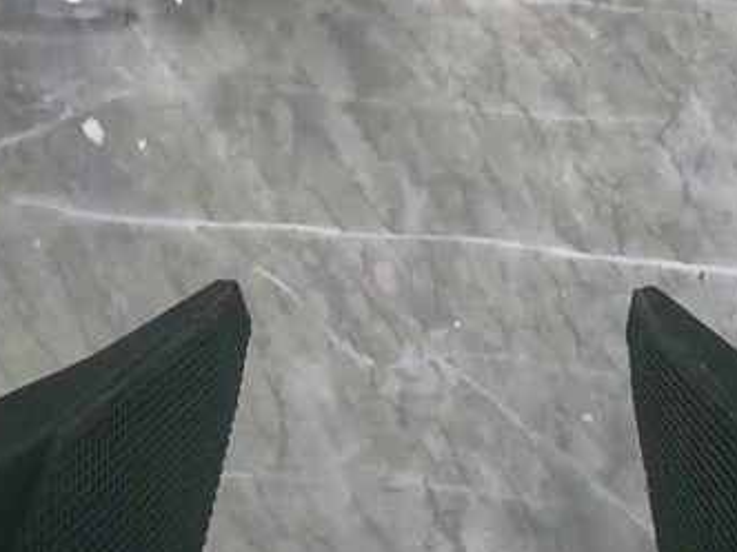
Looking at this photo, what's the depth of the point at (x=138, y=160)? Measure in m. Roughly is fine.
0.30 meters, roughly.
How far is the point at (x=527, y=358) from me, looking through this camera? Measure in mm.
Looks like 289 millimeters.
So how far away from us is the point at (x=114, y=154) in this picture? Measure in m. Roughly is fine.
Approximately 0.30 meters.
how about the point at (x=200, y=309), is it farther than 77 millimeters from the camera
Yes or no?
yes
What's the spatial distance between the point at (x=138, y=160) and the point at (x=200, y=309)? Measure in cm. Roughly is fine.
Around 17 centimeters, point to point.
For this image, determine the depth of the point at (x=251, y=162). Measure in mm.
Maybe 293 millimeters.
